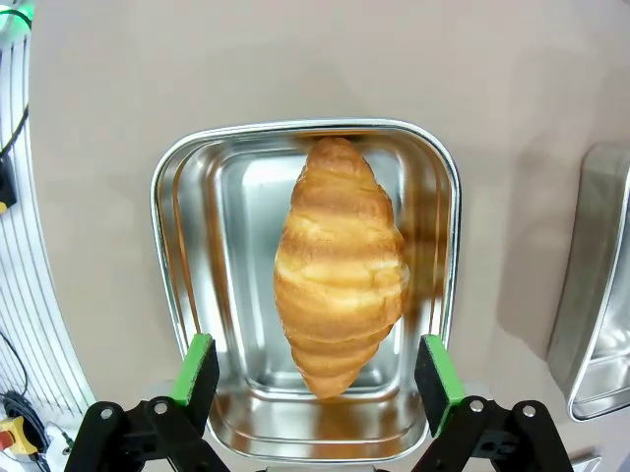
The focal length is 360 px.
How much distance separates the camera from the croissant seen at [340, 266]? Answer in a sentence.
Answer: I'd say 15.6 cm.
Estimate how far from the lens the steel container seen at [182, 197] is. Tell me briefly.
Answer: 15.8 cm.
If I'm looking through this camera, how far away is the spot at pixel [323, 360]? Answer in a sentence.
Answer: Its depth is about 17.9 cm.
